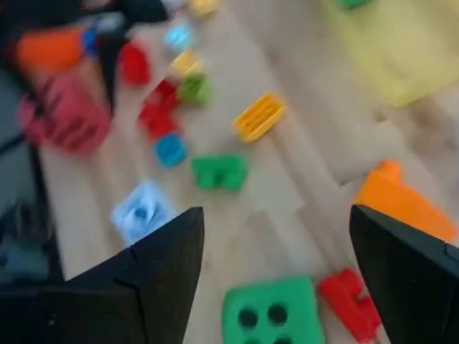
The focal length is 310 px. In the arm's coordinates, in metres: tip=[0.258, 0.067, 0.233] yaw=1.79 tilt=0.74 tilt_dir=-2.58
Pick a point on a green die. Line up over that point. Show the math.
Green die: pixel (271, 311)
Where the gripper would land: (332, 258)
Gap right in the image: about -0.048 m
Gap up in the image: about -0.045 m
Image right, in the arm's axes = (cos(yaw), sin(yaw)) = (cos(1.79), sin(1.79)) = (-0.217, 0.976)
Image up, in the arm's axes = (-sin(yaw), cos(yaw)) = (-0.976, -0.217)
Move = gap right * image right + gap up * image up = -0.048 * (-0.217, 0.976) + (-0.045) * (-0.976, -0.217) = (0.054, -0.037) m
Target = tip + move = (0.258, 0.067) + (0.054, -0.037) = (0.312, 0.030) m
Distance to move = sqrt(0.054^2 + (-0.037)^2) = 0.065 m
Lined up already (within 0.02 m)? 0.065 >= 0.02, so no
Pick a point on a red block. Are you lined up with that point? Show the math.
Red block: pixel (352, 301)
Where the gripper would land: (332, 258)
Gap right in the image: about 0.017 m
Gap up in the image: about -0.040 m
Image right, in the arm's axes = (cos(yaw), sin(yaw)) = (cos(1.79), sin(1.79)) = (-0.217, 0.976)
Image up, in the arm's axes = (-sin(yaw), cos(yaw)) = (-0.976, -0.217)
Move = gap right * image right + gap up * image up = 0.017 * (-0.217, 0.976) + (-0.040) * (-0.976, -0.217) = (0.035, 0.025) m
Target = tip + move = (0.258, 0.067) + (0.035, 0.025) = (0.293, 0.092) m
Distance to move = sqrt(0.035^2 + 0.025^2) = 0.043 m
Lined up (within 0.02 m)? 0.043 >= 0.02, so no
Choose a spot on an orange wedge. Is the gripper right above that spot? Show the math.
Orange wedge: pixel (404, 206)
Where the gripper would land: (332, 258)
Gap right in the image: about 0.074 m
Gap up in the image: about 0.045 m
Image right, in the arm's axes = (cos(yaw), sin(yaw)) = (cos(1.79), sin(1.79)) = (-0.217, 0.976)
Image up, in the arm's axes = (-sin(yaw), cos(yaw)) = (-0.976, -0.217)
Move = gap right * image right + gap up * image up = 0.074 * (-0.217, 0.976) + 0.045 * (-0.976, -0.217) = (-0.060, 0.062) m
Target = tip + move = (0.258, 0.067) + (-0.060, 0.062) = (0.198, 0.129) m
Distance to move = sqrt((-0.060)^2 + 0.062^2) = 0.086 m
Lined up (within 0.02 m)? 0.086 >= 0.02, so no
